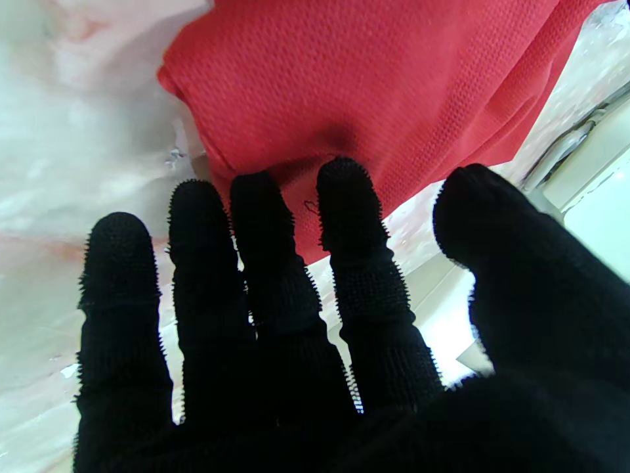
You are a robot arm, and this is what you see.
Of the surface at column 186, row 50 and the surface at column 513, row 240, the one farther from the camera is the surface at column 186, row 50.
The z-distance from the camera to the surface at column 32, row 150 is 94 millimetres.
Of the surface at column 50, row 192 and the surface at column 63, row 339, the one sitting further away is the surface at column 63, row 339.
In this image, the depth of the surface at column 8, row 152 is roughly 91 millimetres.
